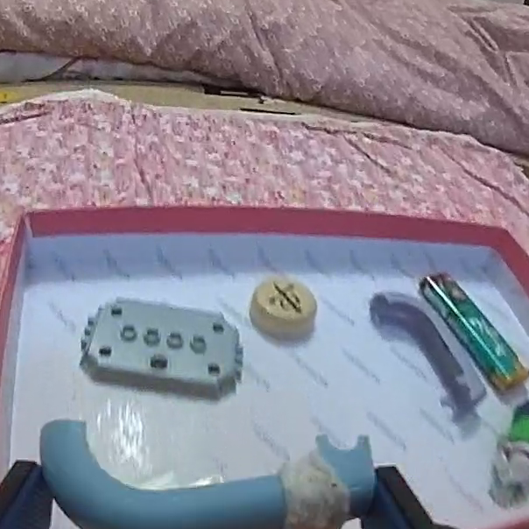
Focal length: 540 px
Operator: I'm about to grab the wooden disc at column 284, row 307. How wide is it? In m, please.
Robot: 0.031
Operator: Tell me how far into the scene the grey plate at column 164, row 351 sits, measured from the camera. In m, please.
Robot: 0.225
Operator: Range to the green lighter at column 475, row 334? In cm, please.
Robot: 25.3
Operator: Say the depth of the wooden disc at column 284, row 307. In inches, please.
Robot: 9.6
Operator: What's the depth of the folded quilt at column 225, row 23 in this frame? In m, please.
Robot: 0.631
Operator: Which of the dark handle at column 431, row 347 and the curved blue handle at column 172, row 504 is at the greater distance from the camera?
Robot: dark handle
